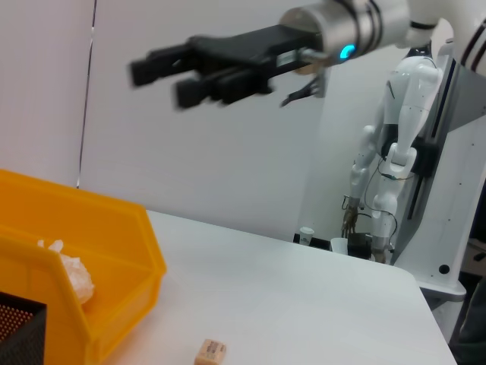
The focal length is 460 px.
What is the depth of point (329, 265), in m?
0.719
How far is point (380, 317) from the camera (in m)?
0.588
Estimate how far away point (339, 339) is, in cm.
52.0
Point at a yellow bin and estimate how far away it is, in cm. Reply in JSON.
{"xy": [115, 252], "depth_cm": 47.3}
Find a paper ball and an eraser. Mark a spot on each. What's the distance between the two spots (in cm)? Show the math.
Paper ball: pixel (77, 277), depth: about 44.7 cm
Eraser: pixel (210, 352), depth: about 43.4 cm
Difference across the image: about 14.5 cm
Depth difference = 44.7 - 43.4 = 1.3 cm
Straight-line distance = sqrt(difference across the image^2 + depth difference^2) = sqrt(14.5^2 + 1.3^2) = 14.6 cm
